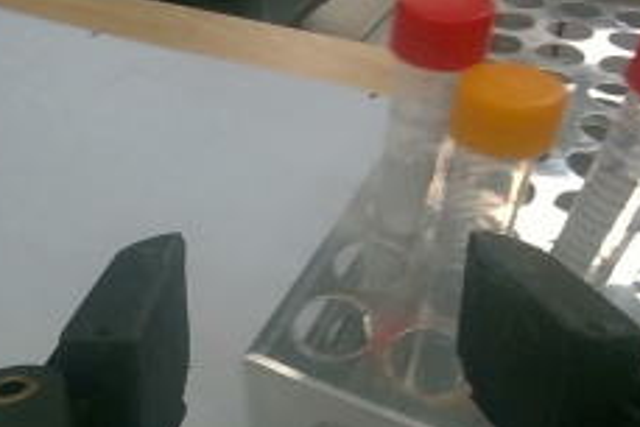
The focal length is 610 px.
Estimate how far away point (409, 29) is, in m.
0.125
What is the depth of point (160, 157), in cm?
31.5
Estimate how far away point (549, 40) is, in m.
0.246
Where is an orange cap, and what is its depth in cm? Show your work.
Pixel: (510, 99)
Endpoints: (455, 99), (559, 120)
Span in the image = √((559 − 455)² + (120 − 99)²) = 106 px
Actual span ≈ 2.0 cm
Depth = focal length × actual span / span in the image = 610 × 2.0 / 106 = 11.5 cm
